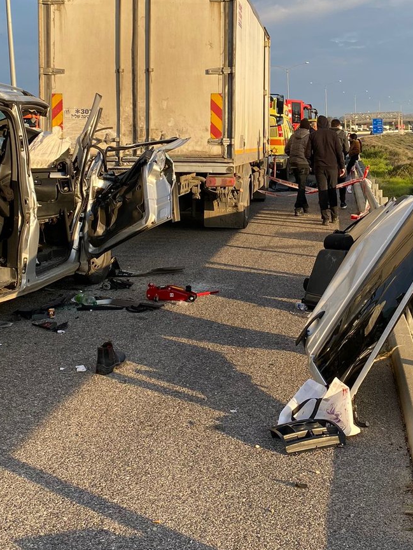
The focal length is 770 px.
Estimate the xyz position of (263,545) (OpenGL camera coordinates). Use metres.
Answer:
(0.24, -1.13, -3.43)

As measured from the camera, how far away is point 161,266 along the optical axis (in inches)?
401

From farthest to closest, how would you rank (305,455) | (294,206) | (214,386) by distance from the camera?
(294,206)
(214,386)
(305,455)

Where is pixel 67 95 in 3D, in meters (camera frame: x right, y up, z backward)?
(-2.19, 2.82, -11.95)

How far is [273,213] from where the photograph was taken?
1690cm

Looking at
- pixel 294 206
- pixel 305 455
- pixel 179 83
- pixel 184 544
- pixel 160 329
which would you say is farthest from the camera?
pixel 294 206

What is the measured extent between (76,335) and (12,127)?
200cm

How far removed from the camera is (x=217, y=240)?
1278cm

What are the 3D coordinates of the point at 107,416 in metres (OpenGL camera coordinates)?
(-0.61, -0.87, -4.96)

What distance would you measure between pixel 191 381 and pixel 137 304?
96.1 inches

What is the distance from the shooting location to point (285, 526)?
3.61 metres

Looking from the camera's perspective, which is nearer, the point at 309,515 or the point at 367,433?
the point at 309,515

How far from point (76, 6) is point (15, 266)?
6162 millimetres

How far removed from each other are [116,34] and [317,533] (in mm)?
9587

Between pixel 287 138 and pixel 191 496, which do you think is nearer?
pixel 191 496

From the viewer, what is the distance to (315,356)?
4.94 m

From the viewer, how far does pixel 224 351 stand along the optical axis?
6.35m

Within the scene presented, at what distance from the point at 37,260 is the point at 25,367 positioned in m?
1.74

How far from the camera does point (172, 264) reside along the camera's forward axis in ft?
34.0

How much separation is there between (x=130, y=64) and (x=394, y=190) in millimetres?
10958

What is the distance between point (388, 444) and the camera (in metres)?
4.52

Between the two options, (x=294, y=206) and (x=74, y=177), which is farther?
(x=294, y=206)

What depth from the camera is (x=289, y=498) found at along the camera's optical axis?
3876mm
